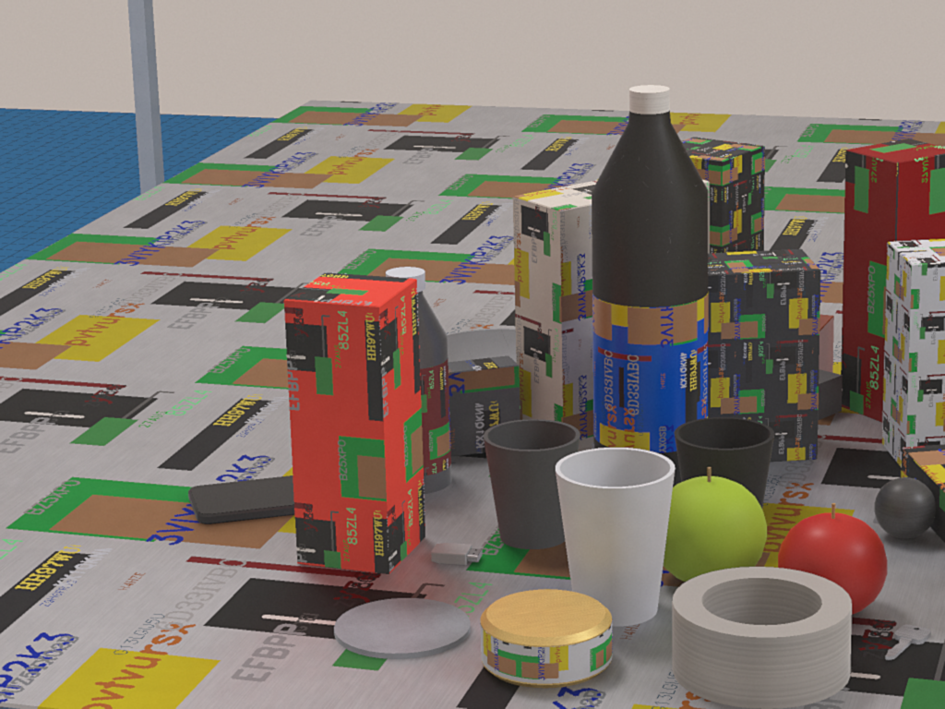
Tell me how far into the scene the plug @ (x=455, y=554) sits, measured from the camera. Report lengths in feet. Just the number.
6
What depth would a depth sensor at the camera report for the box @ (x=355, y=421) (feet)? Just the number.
5
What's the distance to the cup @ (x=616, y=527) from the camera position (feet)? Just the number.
5
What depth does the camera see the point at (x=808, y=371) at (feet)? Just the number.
6
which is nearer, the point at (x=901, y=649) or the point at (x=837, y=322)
point at (x=901, y=649)
